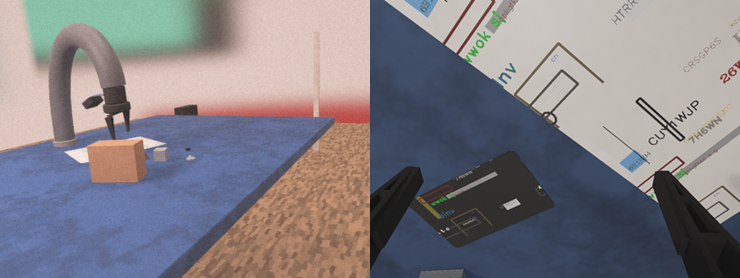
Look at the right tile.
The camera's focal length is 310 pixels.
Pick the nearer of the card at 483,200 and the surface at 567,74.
The surface at 567,74
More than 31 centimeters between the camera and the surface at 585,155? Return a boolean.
False
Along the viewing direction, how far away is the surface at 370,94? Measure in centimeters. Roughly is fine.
17 centimeters
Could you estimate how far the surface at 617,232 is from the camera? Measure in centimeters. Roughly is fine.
23 centimeters
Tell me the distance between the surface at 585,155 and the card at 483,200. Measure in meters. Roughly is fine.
0.08 meters
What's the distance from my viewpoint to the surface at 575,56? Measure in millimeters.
160 millimeters
